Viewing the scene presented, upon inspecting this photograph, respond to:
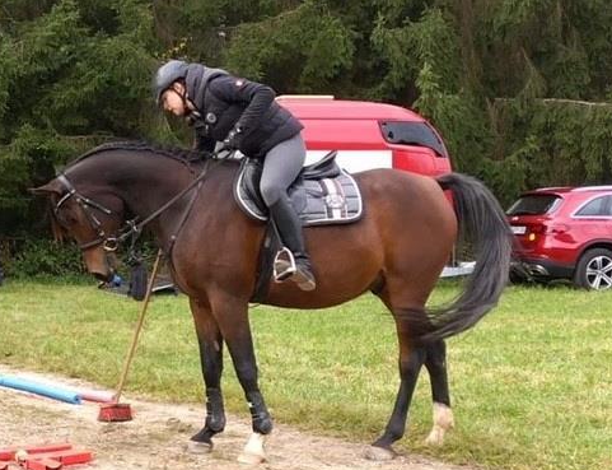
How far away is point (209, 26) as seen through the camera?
22.2 m

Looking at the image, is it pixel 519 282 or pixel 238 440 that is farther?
pixel 519 282

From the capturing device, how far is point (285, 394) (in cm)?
879

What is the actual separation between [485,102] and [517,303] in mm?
8764

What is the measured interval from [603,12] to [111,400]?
19355 millimetres

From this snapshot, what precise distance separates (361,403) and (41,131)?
1267cm

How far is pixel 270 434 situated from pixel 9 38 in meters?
13.9

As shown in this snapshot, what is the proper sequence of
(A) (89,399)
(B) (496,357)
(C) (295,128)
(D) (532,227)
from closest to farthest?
(C) (295,128) → (A) (89,399) → (B) (496,357) → (D) (532,227)

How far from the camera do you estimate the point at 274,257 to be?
680 centimetres

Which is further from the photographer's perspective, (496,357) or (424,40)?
(424,40)

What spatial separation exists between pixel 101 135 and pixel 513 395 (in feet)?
45.1

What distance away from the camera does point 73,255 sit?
21.1 metres

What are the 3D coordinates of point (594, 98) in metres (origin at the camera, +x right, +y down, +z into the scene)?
(6.80, -3.20, 24.49)

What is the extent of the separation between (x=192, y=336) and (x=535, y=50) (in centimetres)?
1426

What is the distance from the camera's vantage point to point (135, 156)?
7.08m

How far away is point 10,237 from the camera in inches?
835

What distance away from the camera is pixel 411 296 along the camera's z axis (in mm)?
7261

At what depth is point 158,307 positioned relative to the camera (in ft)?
51.3

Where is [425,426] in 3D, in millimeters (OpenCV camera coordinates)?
(892, 1423, 7715)

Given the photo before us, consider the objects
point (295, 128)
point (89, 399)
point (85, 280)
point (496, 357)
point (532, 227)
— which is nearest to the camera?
point (295, 128)

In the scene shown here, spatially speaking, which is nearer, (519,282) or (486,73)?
(519,282)

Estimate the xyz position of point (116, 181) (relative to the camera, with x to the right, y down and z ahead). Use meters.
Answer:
(-1.28, -0.36, 7.01)

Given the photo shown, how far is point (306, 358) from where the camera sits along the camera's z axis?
10634 millimetres
